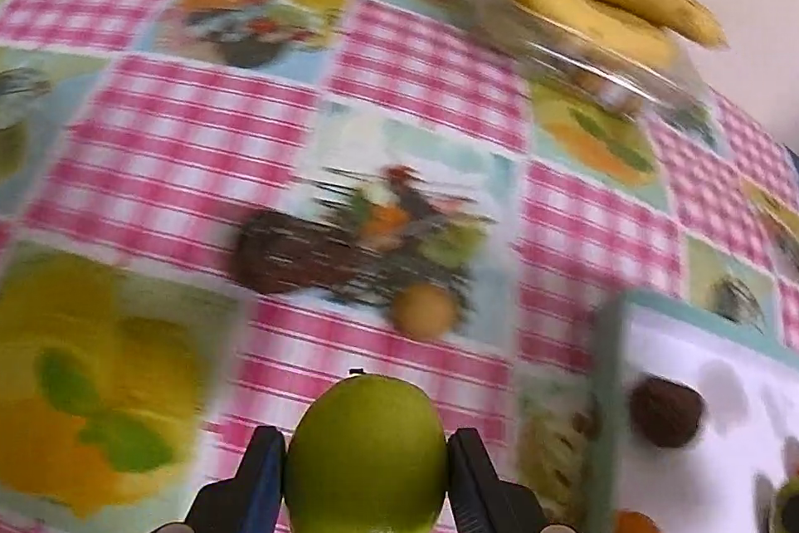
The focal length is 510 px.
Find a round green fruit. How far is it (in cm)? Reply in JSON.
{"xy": [367, 457], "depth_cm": 9.8}
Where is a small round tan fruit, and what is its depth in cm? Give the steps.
Location: (422, 307)
Edges: (392, 307), (456, 316)
Span in pixels = √((456 − 392)² + (316 − 307)²) = 65 px
Physical span ≈ 2.8 cm
Depth = focal length × physical span / span in pixels = 510 × 2.8 / 65 = 22.0 cm
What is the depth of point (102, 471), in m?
0.174
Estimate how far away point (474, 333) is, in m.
0.237
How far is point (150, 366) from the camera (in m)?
0.196
